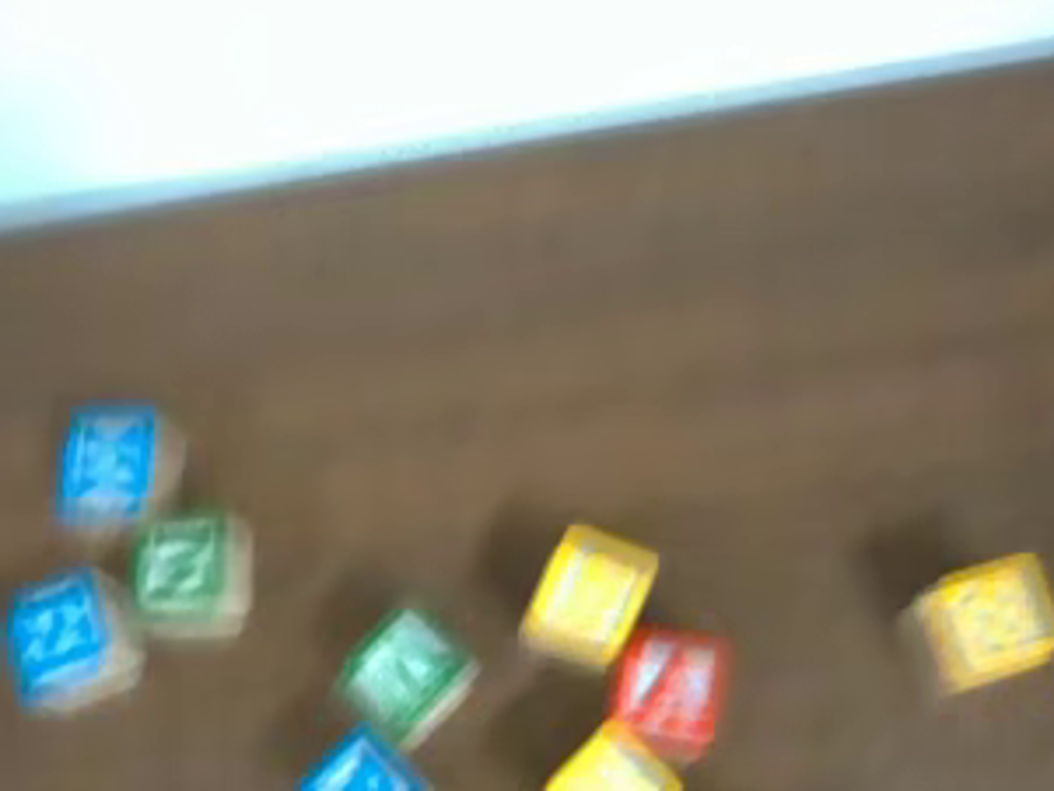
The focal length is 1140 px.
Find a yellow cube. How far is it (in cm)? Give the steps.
Pixel: (586, 603)
Edges: (564, 657), (614, 541)
Apparent span = √((614 - 564)² + (657 - 541)²) = 126 px
Physical span ≈ 4.0 cm
Distance = focal length · physical span / apparent span = 1140 · 4.0 / 126 = 36.2 cm
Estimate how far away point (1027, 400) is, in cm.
38.6
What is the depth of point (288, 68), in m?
0.39
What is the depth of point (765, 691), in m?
0.37
